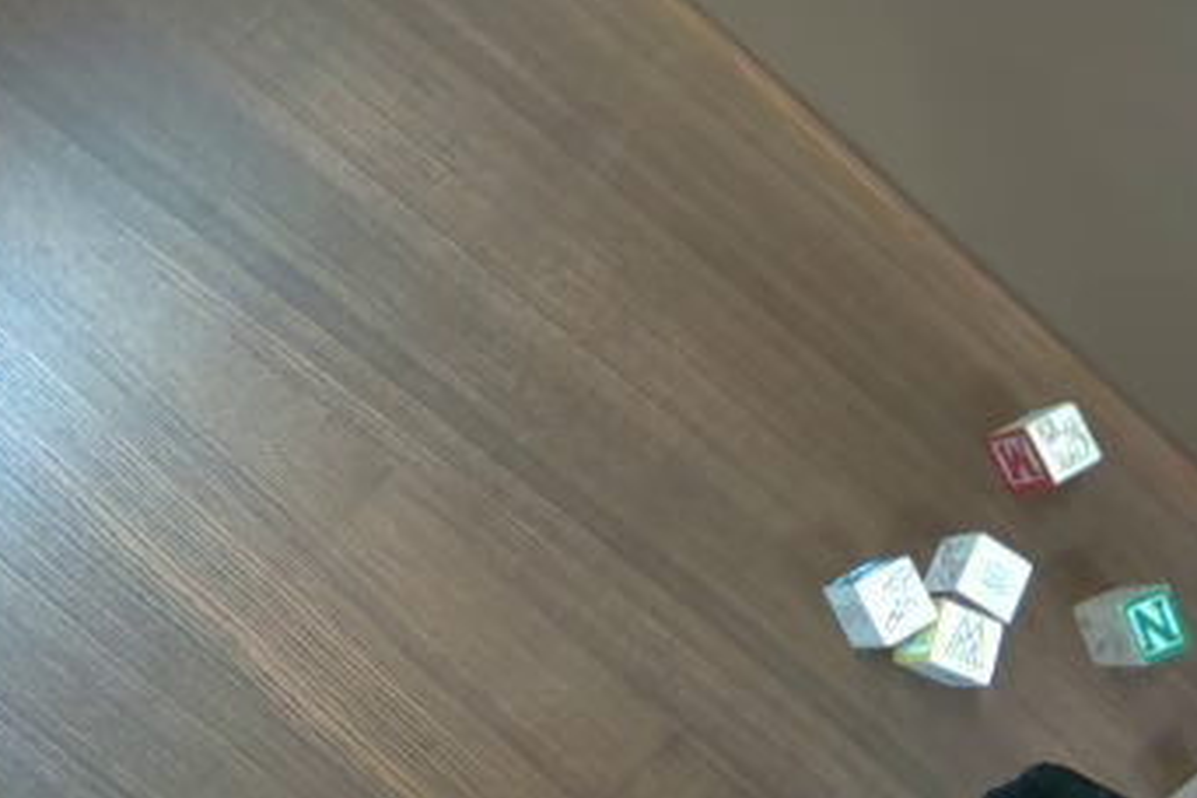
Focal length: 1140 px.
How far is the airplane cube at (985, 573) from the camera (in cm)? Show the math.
Physical size ~ 4.1 cm
Endpoints: (936, 553), (1023, 590)
Size in pixels = sqrt((1023 - 936)**2 + (590 - 553)**2) = 95 px
Depth = focal length * physical size / size in pixels = 1140 * 4.1 / 95 = 49.2 cm
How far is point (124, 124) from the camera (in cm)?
49.8
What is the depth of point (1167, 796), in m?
0.53
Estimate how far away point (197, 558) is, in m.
0.46
